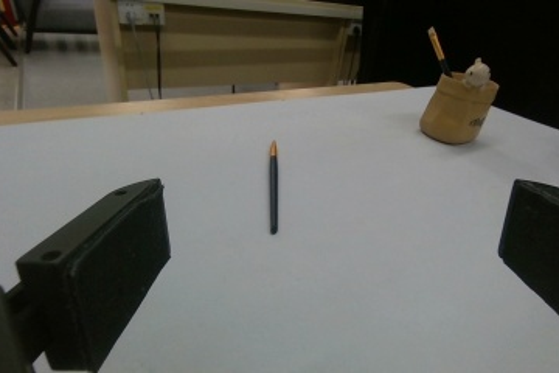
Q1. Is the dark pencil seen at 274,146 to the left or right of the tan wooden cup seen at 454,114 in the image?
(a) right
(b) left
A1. (b) left

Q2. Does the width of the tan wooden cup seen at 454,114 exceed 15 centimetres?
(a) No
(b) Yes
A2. (a) No

